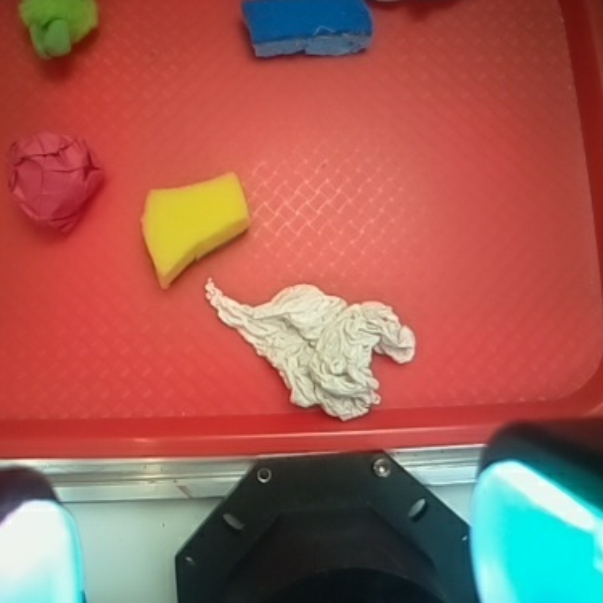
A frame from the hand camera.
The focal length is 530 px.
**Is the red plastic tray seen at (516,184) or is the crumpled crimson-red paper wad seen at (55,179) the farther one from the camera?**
red plastic tray

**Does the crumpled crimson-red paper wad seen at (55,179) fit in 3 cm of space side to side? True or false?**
False

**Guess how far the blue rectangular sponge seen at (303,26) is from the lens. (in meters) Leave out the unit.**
0.290

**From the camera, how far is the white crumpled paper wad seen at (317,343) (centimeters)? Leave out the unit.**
26.6

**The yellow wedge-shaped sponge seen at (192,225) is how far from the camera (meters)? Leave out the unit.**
0.263

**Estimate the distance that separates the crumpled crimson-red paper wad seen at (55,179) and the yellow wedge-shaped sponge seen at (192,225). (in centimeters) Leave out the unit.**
7.1

